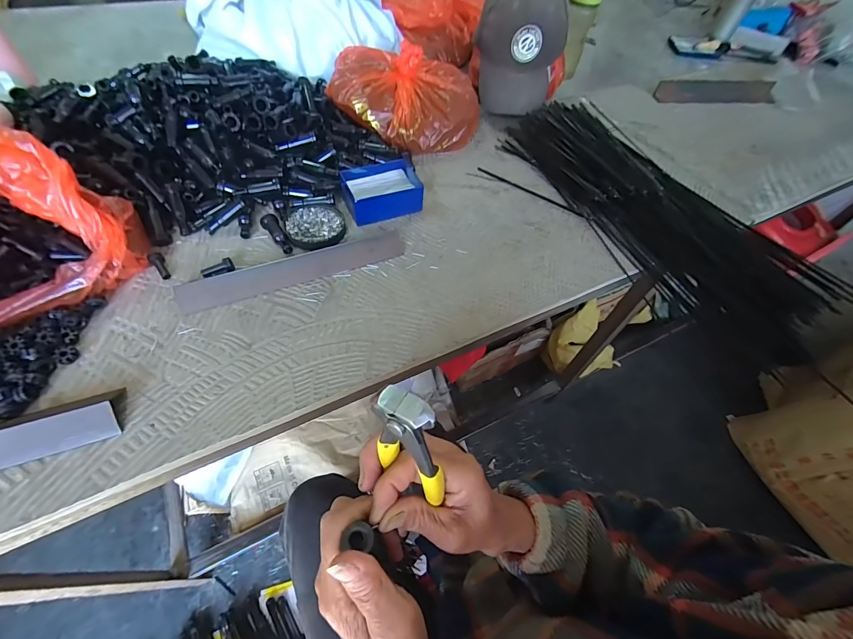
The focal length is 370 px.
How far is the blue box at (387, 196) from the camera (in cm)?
56.8
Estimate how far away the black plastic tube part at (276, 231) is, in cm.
50.8
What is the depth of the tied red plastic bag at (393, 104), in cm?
64.9
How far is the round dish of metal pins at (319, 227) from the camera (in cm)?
53.9
